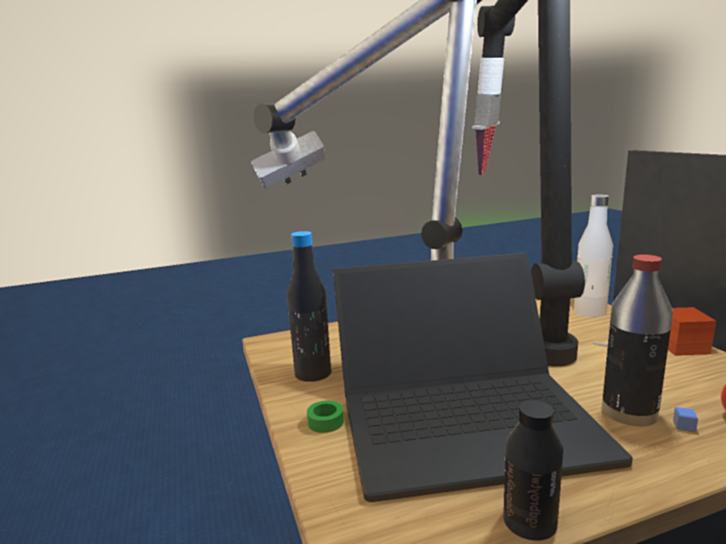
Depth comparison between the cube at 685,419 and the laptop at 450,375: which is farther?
the laptop
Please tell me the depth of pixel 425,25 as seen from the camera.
~827 mm
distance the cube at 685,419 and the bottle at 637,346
~112 mm
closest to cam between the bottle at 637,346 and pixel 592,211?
the bottle at 637,346
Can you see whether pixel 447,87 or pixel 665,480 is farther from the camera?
pixel 447,87
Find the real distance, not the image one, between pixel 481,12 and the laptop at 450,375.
~765 mm
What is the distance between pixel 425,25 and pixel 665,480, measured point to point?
~718 mm
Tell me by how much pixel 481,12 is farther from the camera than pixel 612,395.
~398 mm
